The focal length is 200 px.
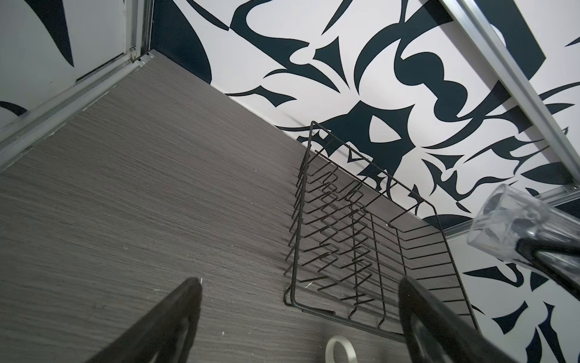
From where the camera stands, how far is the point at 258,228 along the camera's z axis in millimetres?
380

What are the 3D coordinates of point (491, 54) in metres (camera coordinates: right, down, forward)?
(0.392, -0.232, 0.371)

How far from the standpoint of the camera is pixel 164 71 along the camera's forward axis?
42.6cm

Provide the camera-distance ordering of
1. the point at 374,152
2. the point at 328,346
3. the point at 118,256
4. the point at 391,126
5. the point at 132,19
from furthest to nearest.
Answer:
the point at 374,152 → the point at 391,126 → the point at 132,19 → the point at 328,346 → the point at 118,256

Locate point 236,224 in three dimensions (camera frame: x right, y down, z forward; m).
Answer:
(-0.092, 0.069, 0.359)

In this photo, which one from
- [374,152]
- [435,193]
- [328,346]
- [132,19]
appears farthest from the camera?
[435,193]

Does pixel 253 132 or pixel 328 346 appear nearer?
pixel 328 346

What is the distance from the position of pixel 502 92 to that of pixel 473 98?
0.191 feet

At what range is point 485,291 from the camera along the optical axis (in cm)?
70.8

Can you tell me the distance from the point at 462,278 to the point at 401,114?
0.690m

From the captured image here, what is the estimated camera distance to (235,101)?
0.499 meters

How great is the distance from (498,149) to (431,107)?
0.268 m

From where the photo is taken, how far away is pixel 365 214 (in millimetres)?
580

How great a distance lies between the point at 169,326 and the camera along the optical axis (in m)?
0.077

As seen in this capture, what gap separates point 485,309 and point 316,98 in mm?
881

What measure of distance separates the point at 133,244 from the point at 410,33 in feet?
1.907

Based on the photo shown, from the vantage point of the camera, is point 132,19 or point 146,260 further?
point 132,19

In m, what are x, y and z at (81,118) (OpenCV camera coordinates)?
(-0.304, -0.086, 0.306)

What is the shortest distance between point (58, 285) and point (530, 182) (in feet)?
3.621

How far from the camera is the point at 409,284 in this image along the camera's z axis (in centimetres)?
8.6

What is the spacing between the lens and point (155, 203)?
12.13 inches

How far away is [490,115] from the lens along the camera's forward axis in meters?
0.492

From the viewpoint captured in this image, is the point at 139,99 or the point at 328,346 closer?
the point at 328,346
